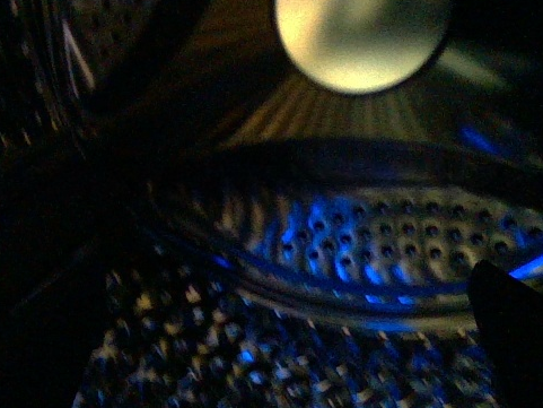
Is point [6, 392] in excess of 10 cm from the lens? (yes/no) no
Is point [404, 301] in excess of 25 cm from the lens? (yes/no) yes
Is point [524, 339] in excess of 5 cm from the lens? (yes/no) yes
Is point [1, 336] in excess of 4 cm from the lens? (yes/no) yes
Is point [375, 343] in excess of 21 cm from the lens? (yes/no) yes
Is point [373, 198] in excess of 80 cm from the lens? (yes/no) no
